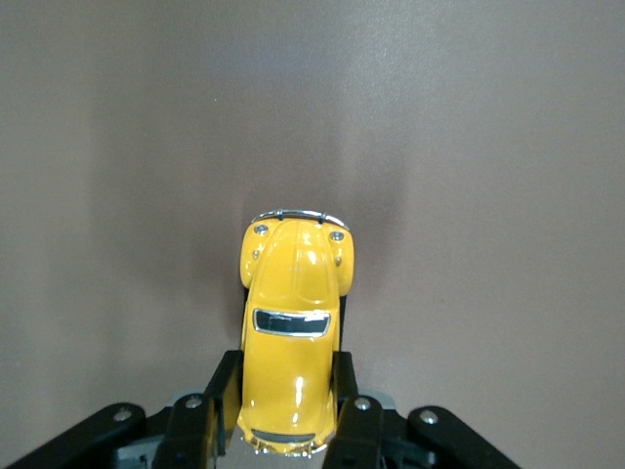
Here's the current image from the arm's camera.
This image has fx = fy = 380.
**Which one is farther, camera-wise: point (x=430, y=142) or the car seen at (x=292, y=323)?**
point (x=430, y=142)

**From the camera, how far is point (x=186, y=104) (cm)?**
16.2 cm

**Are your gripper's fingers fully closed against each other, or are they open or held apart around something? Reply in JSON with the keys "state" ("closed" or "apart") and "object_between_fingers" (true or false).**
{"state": "apart", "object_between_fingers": true}

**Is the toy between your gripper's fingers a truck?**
No, it's a toy car.

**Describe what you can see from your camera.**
A shiny yellow toy car, styled like a classic Beetle, sits between the two black fingers of my gripper. Behind it is a plain greyish surface with soft shadows, and nothing else is in view.

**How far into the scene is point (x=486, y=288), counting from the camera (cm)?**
17.4 cm

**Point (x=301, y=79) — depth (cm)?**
16.1 cm

